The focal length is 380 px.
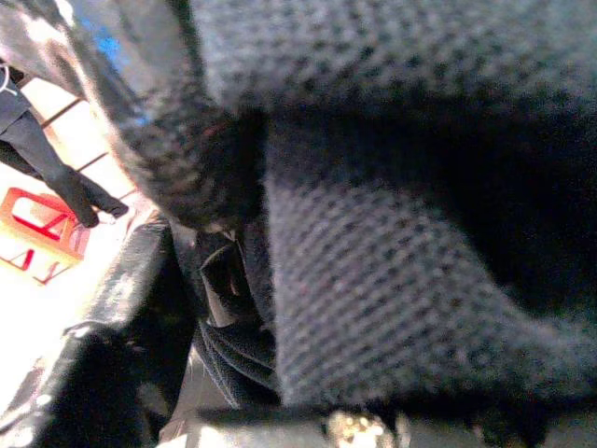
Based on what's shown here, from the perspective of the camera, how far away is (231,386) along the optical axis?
99 millimetres

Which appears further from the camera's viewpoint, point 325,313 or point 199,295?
point 199,295

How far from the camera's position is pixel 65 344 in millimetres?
53

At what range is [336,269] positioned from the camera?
0.050 meters

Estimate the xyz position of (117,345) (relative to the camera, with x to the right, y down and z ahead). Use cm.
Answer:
(-2.6, 1.8, 5.4)

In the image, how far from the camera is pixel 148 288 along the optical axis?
0.060 metres

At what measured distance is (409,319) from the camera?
0.048 meters

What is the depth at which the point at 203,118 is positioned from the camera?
1.94 inches

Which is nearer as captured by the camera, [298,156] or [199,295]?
[298,156]

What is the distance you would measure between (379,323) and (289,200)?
20 millimetres

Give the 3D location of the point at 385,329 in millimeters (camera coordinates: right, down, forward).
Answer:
(11, 14, 48)

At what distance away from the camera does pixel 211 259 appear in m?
0.067

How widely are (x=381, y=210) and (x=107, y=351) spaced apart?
0.141 ft

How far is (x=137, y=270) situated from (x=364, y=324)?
0.038 m

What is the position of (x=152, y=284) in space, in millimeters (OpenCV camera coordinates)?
(-23, 10, 61)

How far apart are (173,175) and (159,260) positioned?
0.066 feet

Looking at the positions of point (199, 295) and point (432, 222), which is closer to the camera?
point (432, 222)

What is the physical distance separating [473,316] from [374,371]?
0.048 ft

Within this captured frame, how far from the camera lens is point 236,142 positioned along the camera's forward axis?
0.052 metres

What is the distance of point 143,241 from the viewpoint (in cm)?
7.0
